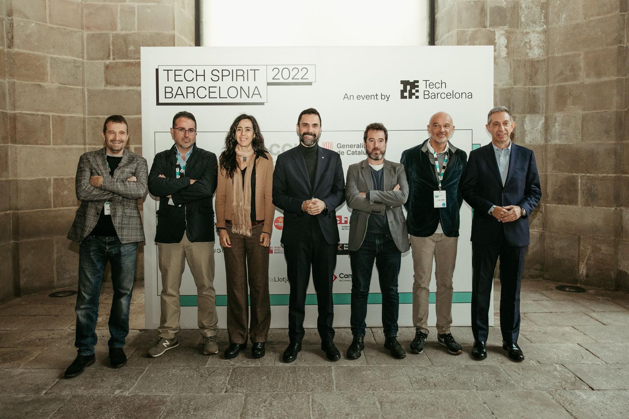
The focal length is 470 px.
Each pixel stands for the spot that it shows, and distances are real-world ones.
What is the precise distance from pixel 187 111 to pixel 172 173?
80 cm

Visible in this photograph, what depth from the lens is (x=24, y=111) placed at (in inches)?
220

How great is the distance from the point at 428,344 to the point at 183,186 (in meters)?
2.36

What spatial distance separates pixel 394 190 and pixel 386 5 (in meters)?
3.92

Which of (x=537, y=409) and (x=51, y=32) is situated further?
(x=51, y=32)

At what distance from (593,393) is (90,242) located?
3.56 m

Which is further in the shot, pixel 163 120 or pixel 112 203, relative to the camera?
pixel 163 120

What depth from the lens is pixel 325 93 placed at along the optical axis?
425cm

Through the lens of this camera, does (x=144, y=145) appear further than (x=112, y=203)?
Yes

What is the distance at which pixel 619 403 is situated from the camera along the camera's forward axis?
114 inches

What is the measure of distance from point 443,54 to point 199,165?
2.37 m

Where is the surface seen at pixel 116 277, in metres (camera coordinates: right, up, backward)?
(-1.47, -0.50, -3.50)

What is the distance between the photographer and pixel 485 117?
14.1 feet

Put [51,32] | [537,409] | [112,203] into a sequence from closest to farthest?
[537,409], [112,203], [51,32]

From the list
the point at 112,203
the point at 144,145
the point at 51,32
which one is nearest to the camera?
the point at 112,203

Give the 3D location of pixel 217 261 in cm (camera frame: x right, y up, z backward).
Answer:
(-90, -49, -435)

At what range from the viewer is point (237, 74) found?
13.8ft

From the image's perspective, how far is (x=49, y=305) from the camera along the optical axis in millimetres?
5199

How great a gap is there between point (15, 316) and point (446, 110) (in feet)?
15.5

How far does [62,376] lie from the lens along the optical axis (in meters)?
3.32

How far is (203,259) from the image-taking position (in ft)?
12.2

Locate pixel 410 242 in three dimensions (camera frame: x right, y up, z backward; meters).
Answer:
(0.81, -0.28, -3.94)

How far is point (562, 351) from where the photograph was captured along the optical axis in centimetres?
374
